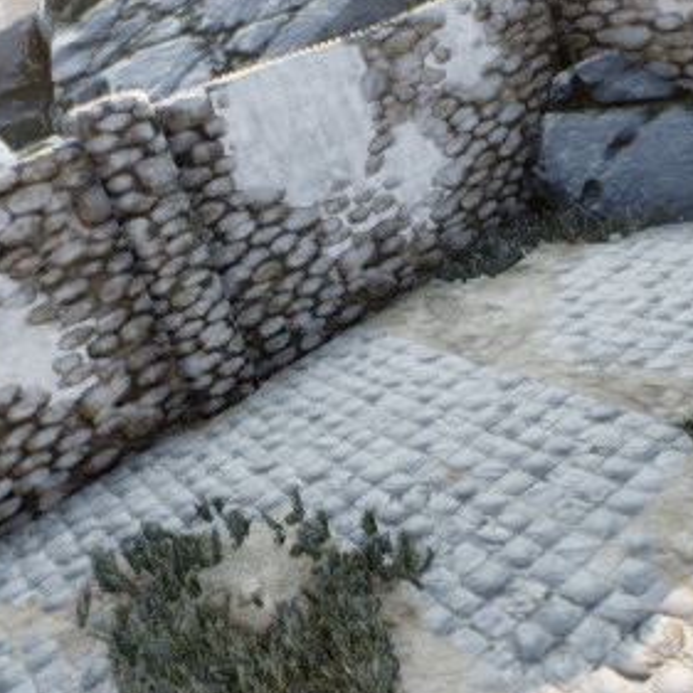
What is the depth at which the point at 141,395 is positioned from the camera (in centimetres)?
767

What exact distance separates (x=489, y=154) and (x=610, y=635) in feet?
21.2

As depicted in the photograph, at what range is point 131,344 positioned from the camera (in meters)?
7.48

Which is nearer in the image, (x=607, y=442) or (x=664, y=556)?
(x=664, y=556)

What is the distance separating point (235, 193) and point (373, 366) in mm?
2225

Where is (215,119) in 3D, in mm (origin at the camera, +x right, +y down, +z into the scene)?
(-1293, -2227, 7501)

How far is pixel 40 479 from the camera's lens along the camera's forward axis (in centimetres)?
726

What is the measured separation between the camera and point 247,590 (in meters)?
5.63

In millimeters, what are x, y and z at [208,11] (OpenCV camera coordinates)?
(-2169, -5228, 11828)

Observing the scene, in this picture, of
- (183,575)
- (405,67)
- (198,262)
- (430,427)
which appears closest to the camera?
(183,575)

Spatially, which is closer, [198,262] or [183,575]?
[183,575]

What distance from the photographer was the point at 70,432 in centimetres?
734

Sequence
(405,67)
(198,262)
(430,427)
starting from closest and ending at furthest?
(430,427), (198,262), (405,67)

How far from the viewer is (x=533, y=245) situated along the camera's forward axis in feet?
30.5

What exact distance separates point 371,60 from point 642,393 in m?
4.50

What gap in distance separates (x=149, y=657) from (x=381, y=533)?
1.77 m

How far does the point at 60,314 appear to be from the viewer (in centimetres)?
703

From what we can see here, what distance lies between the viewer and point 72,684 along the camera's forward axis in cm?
530

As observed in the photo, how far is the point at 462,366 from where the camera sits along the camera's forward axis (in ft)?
24.7

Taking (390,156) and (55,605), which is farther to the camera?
(390,156)

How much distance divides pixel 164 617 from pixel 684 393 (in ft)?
13.6

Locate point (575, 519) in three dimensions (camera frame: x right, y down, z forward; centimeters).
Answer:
(147, 111, 536)

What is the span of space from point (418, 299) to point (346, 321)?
0.89 meters
